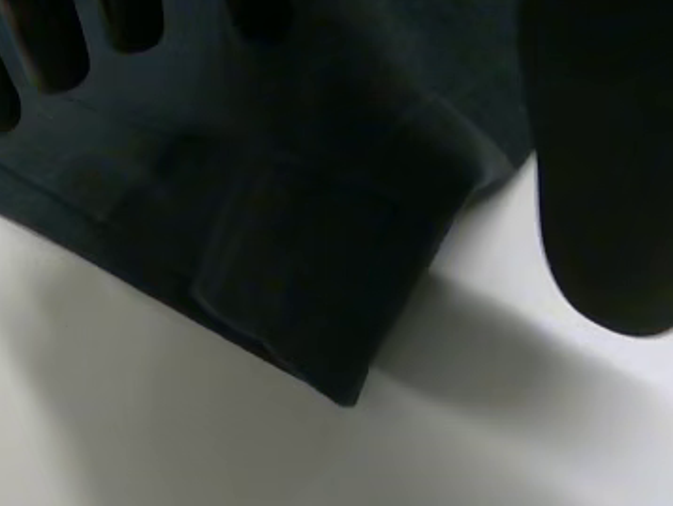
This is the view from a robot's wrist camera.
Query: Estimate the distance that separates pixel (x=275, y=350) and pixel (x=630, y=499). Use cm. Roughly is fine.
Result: around 7 centimeters
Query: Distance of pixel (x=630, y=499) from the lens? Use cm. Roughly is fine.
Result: around 13 centimeters
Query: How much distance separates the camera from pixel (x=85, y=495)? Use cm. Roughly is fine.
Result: around 15 centimeters
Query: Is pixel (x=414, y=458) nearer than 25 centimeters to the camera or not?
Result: yes
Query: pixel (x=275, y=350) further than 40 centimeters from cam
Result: no
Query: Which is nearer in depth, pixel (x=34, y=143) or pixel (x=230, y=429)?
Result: pixel (x=230, y=429)
